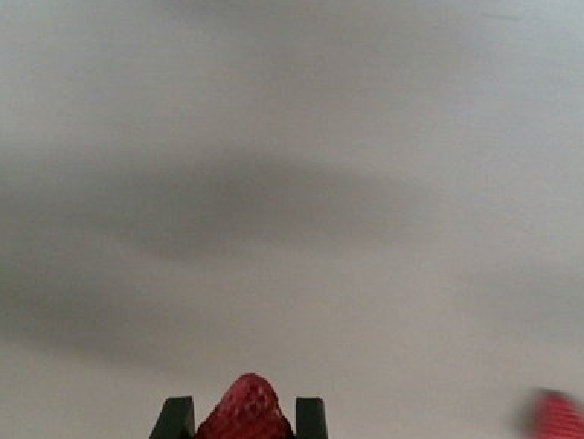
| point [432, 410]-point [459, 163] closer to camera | point [459, 163] |
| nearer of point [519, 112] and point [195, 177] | point [519, 112] |
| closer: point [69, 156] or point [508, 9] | point [508, 9] |
